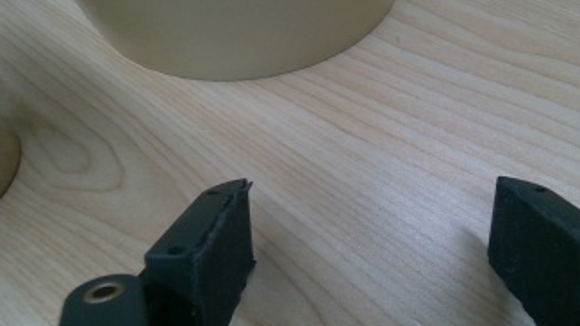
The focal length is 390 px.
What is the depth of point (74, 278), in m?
0.103
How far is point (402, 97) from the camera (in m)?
0.135
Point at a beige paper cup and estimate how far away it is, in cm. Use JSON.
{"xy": [211, 20], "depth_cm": 11.5}
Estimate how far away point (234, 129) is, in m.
0.128
